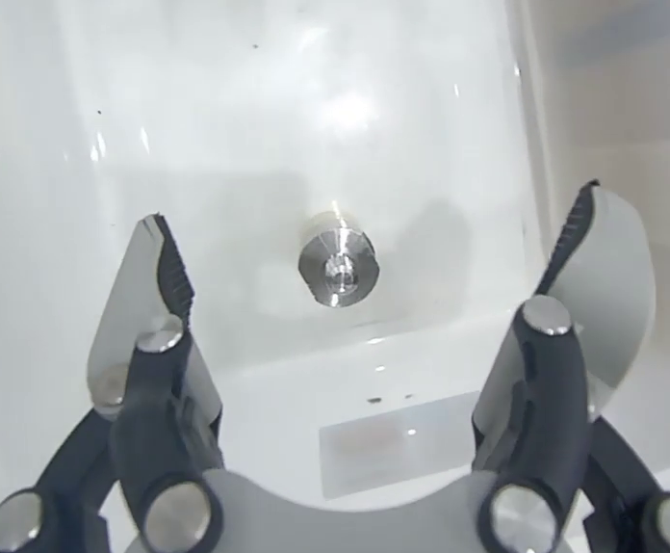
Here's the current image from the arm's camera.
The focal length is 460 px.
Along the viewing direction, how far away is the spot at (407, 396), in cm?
Roughly 20.2 centimeters from the viewpoint.
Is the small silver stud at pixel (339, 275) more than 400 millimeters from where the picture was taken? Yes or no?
no
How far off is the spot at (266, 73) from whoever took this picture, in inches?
Somewhere near 6.5 inches.
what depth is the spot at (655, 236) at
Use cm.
Around 12.6 centimeters.
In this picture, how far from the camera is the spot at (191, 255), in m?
About 0.183 meters.
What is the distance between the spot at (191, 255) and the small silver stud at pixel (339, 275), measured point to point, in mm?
58 millimeters or so.
